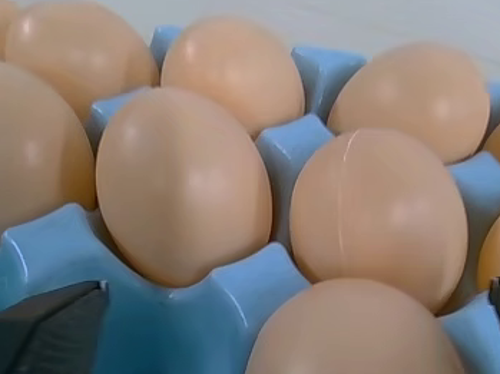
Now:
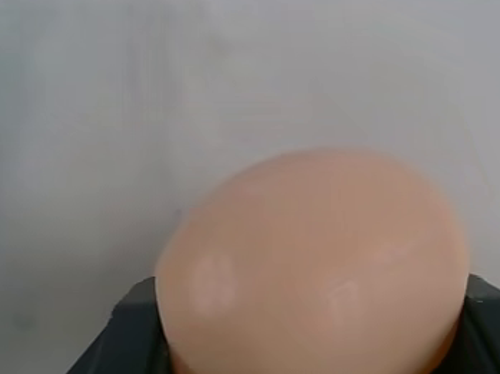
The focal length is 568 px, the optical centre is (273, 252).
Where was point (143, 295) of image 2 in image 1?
on the gripper
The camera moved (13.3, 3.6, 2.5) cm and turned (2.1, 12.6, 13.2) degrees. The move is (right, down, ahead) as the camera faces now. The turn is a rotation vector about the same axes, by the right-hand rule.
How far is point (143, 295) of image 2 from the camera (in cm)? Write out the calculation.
Match in image 1: it moves with the camera, so can't triangulate
Estimated depth ~ 8.2 cm
